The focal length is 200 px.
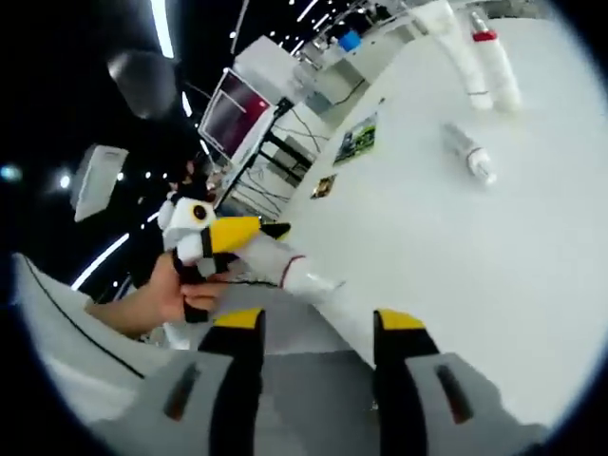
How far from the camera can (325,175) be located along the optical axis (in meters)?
0.48

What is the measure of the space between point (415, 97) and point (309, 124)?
5.928ft

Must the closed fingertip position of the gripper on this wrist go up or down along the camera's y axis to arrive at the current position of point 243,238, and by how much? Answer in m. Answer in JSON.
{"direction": "up", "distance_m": 0.043}

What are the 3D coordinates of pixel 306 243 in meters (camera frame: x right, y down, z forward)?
(-0.022, 0.042, 0.390)

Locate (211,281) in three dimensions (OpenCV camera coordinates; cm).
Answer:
(-13.3, 7.4, 21.6)

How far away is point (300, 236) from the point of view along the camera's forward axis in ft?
1.38

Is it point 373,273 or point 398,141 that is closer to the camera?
point 373,273

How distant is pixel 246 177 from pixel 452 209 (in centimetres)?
177.9

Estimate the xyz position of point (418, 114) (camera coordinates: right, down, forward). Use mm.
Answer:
(201, -215, 317)

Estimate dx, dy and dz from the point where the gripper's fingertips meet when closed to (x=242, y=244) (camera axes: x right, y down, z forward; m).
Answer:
(-0.071, -0.038, 0.022)

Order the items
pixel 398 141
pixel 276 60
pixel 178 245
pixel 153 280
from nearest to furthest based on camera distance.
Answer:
pixel 178 245 < pixel 153 280 < pixel 398 141 < pixel 276 60

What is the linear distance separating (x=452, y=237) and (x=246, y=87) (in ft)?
2.32

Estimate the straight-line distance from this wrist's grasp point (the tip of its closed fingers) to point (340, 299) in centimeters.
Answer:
13.8

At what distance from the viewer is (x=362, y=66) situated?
2220mm

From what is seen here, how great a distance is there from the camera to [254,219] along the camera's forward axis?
0.14 m

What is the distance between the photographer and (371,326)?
7.81 inches

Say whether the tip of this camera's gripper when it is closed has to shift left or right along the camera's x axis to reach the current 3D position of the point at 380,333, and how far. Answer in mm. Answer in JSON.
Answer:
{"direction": "right", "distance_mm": 19}

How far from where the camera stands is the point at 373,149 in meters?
0.37

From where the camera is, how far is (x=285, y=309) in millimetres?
302

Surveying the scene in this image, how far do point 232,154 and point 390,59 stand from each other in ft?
8.22

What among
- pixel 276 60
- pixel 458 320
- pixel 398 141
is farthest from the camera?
pixel 276 60

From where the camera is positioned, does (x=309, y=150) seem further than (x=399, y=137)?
Yes

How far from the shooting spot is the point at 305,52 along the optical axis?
3.79m

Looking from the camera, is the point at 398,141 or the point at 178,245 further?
the point at 398,141

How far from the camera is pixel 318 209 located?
0.42 metres

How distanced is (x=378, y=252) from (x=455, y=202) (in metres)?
0.12

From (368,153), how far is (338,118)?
10.232 ft
